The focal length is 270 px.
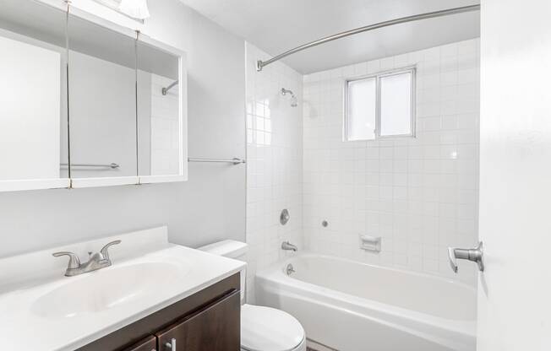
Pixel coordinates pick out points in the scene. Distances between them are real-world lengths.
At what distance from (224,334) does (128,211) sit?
2.53ft

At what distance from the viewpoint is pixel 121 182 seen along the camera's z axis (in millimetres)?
1244

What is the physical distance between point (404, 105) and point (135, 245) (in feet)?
8.08

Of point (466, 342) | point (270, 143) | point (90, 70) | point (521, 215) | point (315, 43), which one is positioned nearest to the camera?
point (521, 215)

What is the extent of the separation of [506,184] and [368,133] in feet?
7.68

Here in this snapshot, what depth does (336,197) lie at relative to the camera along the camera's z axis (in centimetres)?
278

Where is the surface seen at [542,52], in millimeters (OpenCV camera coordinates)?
(285, -131, 284)

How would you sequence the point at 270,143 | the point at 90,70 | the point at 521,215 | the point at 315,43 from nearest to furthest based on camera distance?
1. the point at 521,215
2. the point at 90,70
3. the point at 315,43
4. the point at 270,143

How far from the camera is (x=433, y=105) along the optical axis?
229cm

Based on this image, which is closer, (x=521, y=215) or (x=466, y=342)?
(x=521, y=215)

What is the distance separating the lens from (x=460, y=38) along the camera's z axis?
2121mm

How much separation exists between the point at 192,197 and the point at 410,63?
218 centimetres

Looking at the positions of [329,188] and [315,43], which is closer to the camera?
[315,43]

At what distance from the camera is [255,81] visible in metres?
2.26

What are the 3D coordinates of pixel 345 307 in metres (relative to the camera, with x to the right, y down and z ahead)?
(0.48, 0.91, 1.84)

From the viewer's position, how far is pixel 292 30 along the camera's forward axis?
2.02 m

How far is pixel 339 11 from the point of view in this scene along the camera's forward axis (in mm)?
1749

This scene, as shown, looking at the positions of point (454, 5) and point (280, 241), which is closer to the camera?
point (454, 5)

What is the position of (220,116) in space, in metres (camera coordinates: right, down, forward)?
(-0.40, -0.43, 1.92)

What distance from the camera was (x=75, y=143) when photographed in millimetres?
1132

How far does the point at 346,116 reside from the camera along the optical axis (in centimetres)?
276

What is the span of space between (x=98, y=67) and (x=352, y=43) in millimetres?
1849

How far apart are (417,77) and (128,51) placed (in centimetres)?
226
